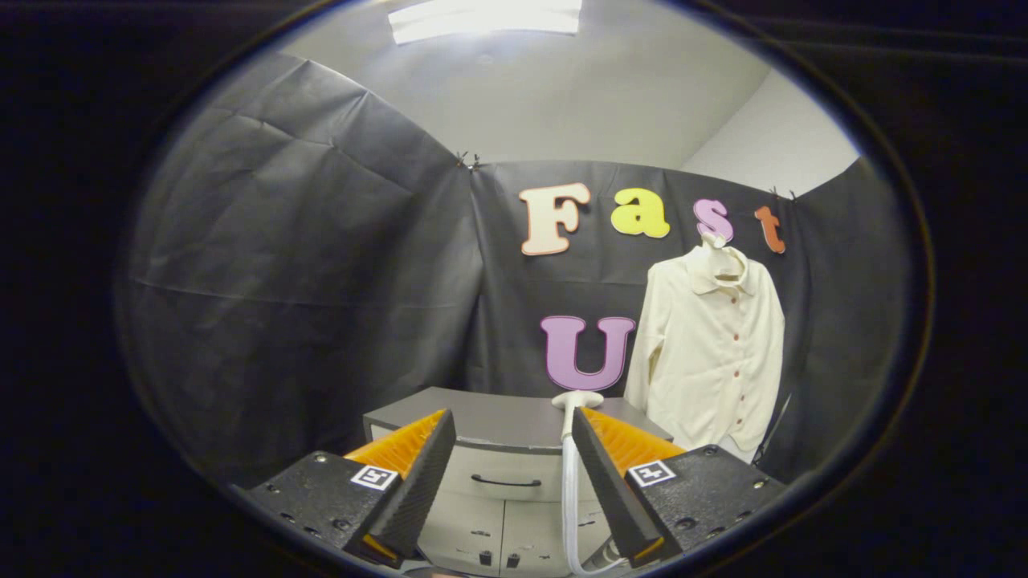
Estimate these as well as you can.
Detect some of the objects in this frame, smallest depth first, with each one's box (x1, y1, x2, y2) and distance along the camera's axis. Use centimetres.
1. cream button-up shirt: [624, 246, 785, 459], 45.4 cm
2. white clothes hanger: [701, 232, 744, 281], 52.0 cm
3. purple letter s: [694, 199, 733, 242], 87.4 cm
4. purple letter U: [541, 316, 635, 391], 89.3 cm
5. yellow letter a: [611, 188, 671, 238], 91.2 cm
6. beige letter F: [519, 183, 590, 255], 94.0 cm

